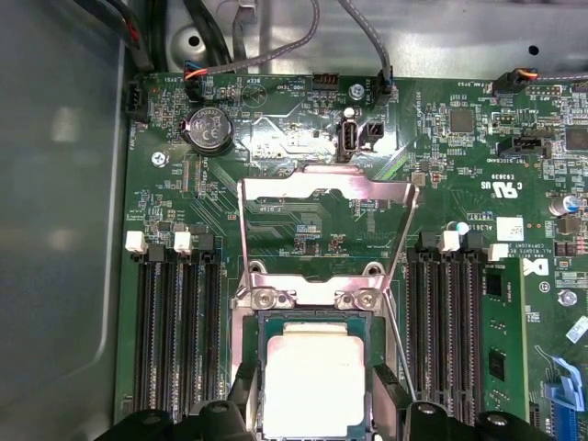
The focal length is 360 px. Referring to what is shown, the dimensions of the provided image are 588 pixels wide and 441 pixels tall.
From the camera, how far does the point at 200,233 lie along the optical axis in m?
0.155

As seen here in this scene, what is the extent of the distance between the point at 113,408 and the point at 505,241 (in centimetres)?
20.0

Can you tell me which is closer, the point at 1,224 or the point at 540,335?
the point at 1,224

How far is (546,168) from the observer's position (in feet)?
0.581

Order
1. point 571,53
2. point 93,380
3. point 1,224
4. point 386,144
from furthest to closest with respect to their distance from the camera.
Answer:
1. point 571,53
2. point 386,144
3. point 93,380
4. point 1,224

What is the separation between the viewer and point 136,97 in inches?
6.70

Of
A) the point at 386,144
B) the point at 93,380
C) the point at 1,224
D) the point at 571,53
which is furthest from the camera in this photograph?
the point at 571,53

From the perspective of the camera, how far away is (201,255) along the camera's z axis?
0.162 meters

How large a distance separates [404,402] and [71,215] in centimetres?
13.4

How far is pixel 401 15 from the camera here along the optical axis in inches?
7.76

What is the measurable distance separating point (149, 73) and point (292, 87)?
71 millimetres

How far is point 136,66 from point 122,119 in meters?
0.029

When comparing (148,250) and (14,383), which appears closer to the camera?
(14,383)

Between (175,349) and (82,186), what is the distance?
0.081 metres

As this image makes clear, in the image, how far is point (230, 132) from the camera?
169mm

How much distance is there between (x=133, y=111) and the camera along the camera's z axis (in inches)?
6.61

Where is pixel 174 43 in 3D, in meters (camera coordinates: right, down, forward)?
(-0.065, -0.098, 0.195)

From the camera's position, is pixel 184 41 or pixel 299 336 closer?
pixel 299 336

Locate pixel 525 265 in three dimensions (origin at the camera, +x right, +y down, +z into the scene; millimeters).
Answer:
(111, 20, 173)

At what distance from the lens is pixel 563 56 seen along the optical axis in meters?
0.197

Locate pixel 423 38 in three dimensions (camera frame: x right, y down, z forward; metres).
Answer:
(0.070, -0.102, 0.196)

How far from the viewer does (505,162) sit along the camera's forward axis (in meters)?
0.177

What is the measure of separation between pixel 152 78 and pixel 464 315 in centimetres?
18.6
